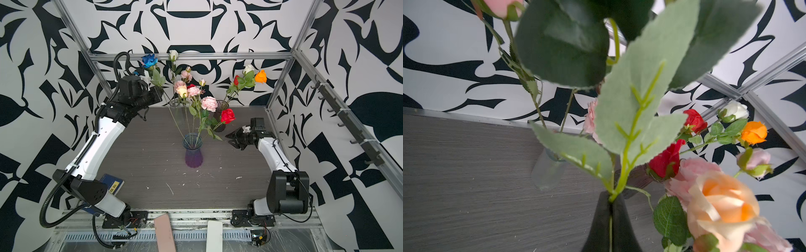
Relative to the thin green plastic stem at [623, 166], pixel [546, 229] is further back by 29.8 cm.
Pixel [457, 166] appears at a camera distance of 36.6 cm.
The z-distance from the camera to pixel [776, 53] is 49.5 cm.
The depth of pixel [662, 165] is 19.1 cm.
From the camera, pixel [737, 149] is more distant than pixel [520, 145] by 14.9 cm.
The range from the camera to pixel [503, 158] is 42.2 cm.
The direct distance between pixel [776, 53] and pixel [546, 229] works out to 91.8 cm.
